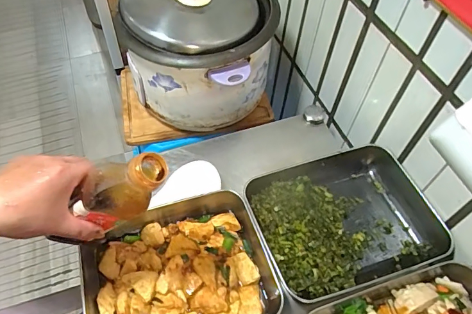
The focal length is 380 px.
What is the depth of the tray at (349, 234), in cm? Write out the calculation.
Endpoints: (268, 250), (424, 196)
Real size ≈ 26.1 cm
Size in pixels = √((424 − 268)² + (250 − 196)²) = 165 px
Distance from the camera = focal length × real size ÷ size in pixels = 380 × 26.1 ÷ 165 = 60.1 cm
